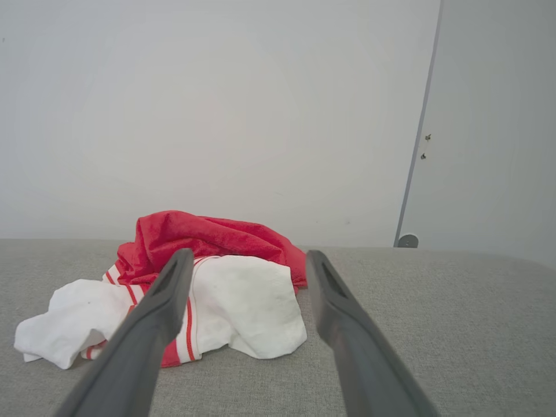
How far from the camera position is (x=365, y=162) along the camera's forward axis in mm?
576

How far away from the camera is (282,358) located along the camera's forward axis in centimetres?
24.7

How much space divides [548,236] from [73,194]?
41.04 inches

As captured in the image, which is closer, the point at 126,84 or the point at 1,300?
the point at 1,300

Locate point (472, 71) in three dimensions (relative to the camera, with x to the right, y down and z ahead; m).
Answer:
(0.329, -0.233, 0.517)

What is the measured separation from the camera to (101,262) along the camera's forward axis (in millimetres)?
376

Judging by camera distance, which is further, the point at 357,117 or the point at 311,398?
the point at 357,117

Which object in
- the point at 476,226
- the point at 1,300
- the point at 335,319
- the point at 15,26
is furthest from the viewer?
the point at 476,226

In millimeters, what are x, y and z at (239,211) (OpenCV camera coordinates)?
(-85, 8, 623)

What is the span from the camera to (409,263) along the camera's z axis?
15.55 inches

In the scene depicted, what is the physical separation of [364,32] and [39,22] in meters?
0.572

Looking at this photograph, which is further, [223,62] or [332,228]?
[332,228]

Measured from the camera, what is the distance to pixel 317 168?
582 millimetres

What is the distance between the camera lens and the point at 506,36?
49.2 centimetres

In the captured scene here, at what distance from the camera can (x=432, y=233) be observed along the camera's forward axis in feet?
2.160

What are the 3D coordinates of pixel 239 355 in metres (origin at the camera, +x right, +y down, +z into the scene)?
(-0.034, 0.128, 0.248)

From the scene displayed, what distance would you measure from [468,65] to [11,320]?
743 millimetres

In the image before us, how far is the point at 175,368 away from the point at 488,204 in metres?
0.660

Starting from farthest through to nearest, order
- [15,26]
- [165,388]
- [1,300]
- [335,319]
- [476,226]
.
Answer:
[476,226], [15,26], [1,300], [165,388], [335,319]

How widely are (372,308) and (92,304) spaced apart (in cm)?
27.6

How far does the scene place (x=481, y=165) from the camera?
589 millimetres

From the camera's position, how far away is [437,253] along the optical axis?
42.3 centimetres

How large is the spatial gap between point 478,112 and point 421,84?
123 mm
